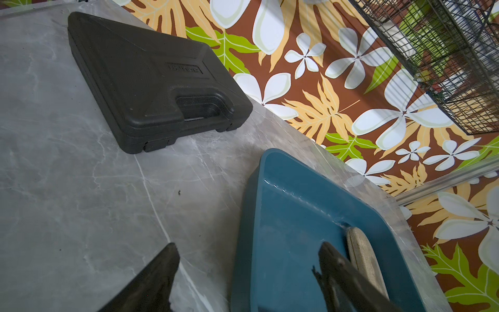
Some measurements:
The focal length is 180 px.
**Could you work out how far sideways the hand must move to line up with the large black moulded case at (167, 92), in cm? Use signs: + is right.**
-11

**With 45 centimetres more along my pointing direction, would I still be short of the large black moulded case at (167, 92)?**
no

